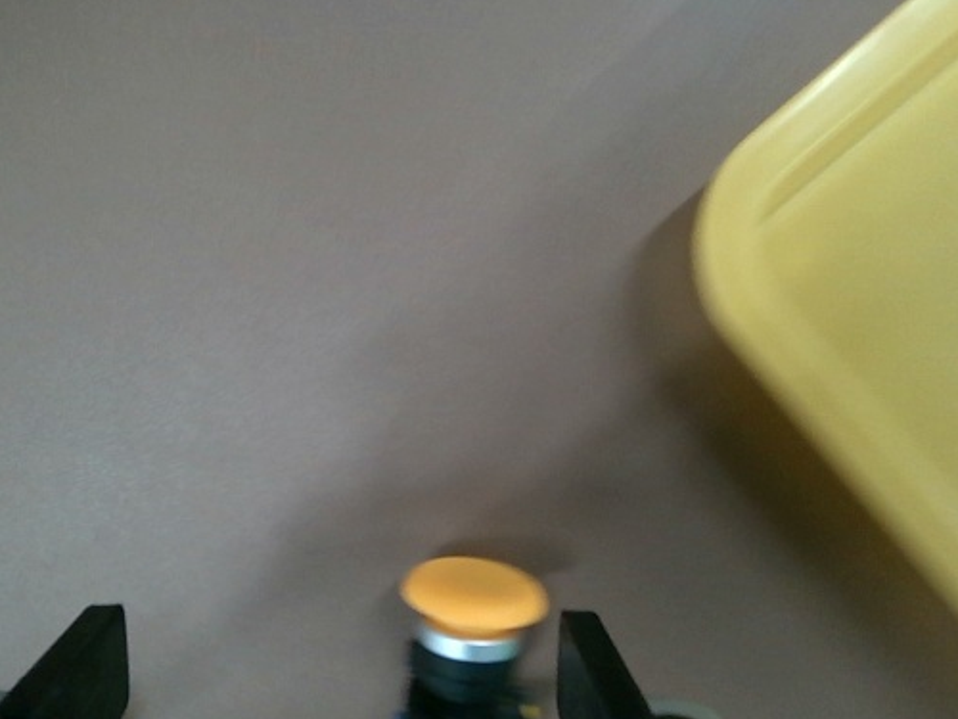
TCP line-up move for the yellow tray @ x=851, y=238 (mm; use signs: + is right and down) = (+145, -88)
end effector lateral offset to the yellow-orange cap (mm; use signs: + is right) = +32
the yellow tray offset from the jaw tips along pointing direction (mm) = 62
